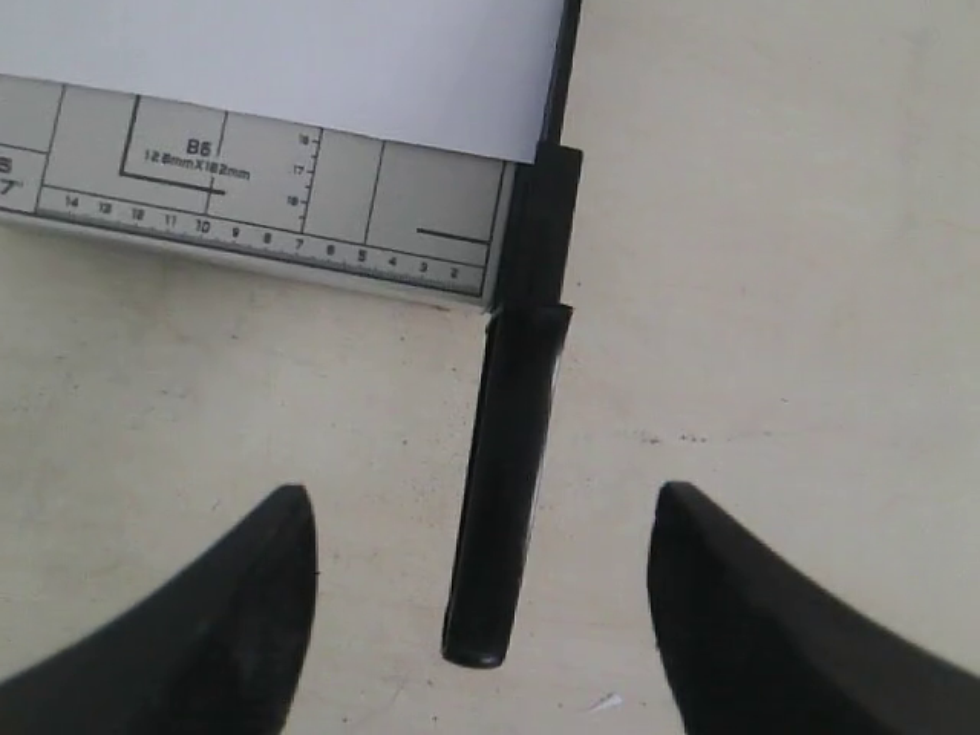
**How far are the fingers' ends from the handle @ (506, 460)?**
7.2 cm

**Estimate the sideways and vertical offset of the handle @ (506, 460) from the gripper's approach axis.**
0.6 cm right; 2.5 cm down

